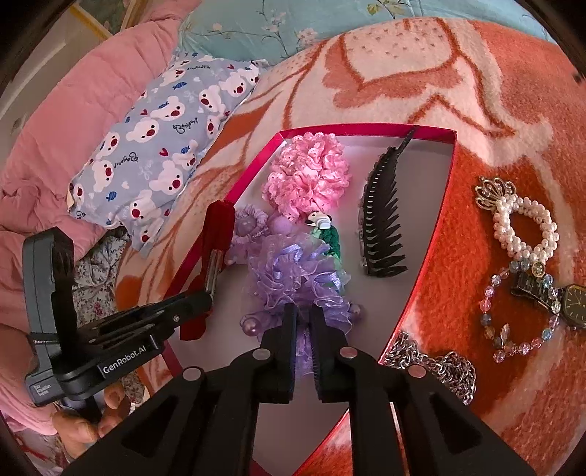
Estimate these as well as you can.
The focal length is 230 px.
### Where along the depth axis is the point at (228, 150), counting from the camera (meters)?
Approximately 0.395 meters.

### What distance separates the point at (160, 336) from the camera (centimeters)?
Close to 11.9 centimeters.

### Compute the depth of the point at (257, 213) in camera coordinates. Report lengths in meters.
0.207 meters, roughly.

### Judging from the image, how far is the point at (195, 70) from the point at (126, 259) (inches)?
It's about 20.0 inches.

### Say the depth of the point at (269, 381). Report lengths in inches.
It's 2.8 inches away.

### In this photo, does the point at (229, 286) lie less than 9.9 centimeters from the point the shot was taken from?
no

